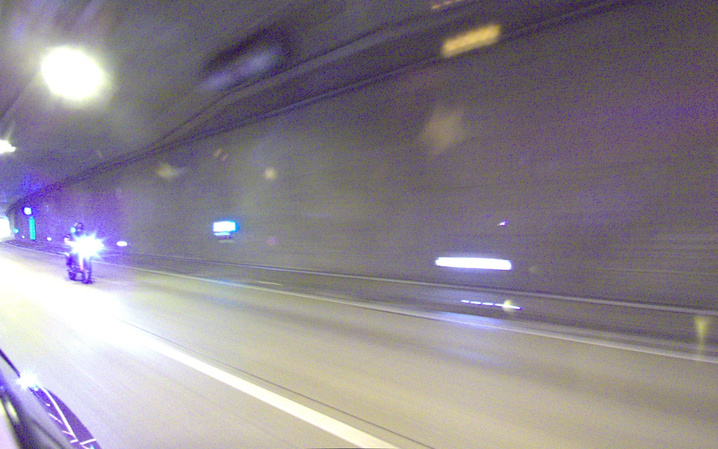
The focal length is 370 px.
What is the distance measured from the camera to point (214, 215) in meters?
13.7

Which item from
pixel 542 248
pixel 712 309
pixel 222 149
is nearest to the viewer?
pixel 712 309

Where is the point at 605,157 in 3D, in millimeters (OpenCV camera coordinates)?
(4022, -1020, 5962)

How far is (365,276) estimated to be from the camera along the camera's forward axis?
9189 millimetres

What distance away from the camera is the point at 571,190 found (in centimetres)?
630

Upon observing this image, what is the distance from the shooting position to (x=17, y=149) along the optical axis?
56.4 ft

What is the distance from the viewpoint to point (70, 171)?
23.6 meters

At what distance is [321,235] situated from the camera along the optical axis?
400 inches

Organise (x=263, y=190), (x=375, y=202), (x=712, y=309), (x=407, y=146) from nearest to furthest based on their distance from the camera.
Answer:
(x=712, y=309)
(x=407, y=146)
(x=375, y=202)
(x=263, y=190)

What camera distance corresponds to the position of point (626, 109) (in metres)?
5.77

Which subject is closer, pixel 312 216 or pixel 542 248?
pixel 542 248

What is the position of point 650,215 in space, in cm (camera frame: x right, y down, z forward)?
(449, -11, 565)

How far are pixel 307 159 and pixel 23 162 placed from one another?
64.1ft

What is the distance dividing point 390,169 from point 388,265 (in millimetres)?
2195

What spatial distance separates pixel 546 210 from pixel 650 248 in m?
1.54

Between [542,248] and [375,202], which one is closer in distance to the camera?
[542,248]

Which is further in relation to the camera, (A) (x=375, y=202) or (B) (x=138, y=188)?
(B) (x=138, y=188)

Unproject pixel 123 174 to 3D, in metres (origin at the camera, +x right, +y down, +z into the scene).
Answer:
(-12.17, -2.52, 19.74)

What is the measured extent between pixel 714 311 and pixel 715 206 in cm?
145

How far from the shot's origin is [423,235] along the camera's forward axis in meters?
8.10

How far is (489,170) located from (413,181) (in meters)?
1.69

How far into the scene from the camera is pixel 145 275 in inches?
482

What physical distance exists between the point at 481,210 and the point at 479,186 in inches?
17.8
